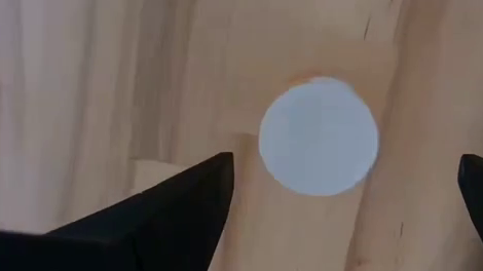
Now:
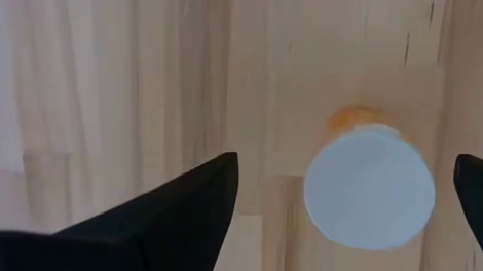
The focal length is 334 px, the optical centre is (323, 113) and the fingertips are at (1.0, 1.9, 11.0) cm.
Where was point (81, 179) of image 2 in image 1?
[12, 111]
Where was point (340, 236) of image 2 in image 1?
[291, 181]
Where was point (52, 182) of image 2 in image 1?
out of view
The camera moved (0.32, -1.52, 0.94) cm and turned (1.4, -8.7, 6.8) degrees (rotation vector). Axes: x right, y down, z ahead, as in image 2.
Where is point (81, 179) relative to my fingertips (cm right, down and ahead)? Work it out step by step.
In image 1: (12, 111)
Lens distortion: small
With the camera's turn undone = (12, 111) rotated by (-1.4, 8.7, -6.8) degrees = (97, 149)
Parallax in y = 149 − 179 = -30 px
Pixels from centre = 149 − 113 = 36 px
Depth = (focal length × move down − pixels from centre × move ahead) / parallax = (334 × (-1.52) − 36 × 0.94) / (-30) = (-507.68 − 33.84) / (-30) = -541.52 / (-30) = 18.1 cm
Right of the camera ≈ -13.3 cm
Down from the camera ≈ 3.6 cm
Offset = (right, down, depth) − fingertips = (-13.3, 3.6, 18.1) − (1.0, 1.9, 11.0) = (-14.3, 1.7, 7.1) cm
Between the fingers? no
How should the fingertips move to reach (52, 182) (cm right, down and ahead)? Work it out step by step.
In image 1: out of view, so can't triangulate
Depth ≈ 19.0 cm
Right of the camera ≈ -15.6 cm
Down from the camera ≈ 3.9 cm
Offset = (right, down, depth) − fingertips = (-15.6, 3.9, 19.0) − (1.0, 1.9, 11.0) = (-16.6, 2.0, 8.0) cm
Between the fingers? no
